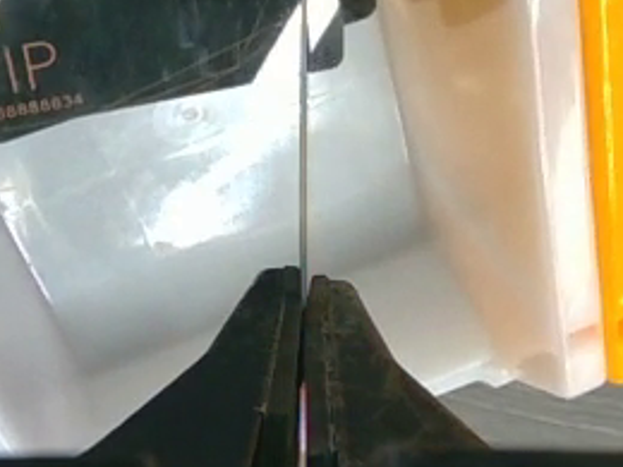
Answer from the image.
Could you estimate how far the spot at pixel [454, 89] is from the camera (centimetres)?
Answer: 20.6 centimeters.
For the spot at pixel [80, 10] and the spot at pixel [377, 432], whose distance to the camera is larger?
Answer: The spot at pixel [80, 10].
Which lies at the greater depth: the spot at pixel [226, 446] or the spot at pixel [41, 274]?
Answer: The spot at pixel [41, 274].
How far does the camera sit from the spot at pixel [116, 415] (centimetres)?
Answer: 26.2 centimeters.
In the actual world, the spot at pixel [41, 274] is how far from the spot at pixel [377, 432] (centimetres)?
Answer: 17.9 centimeters.
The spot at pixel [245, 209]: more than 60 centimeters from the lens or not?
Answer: No.
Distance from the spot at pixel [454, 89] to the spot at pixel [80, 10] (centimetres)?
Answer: 7.5 centimeters.
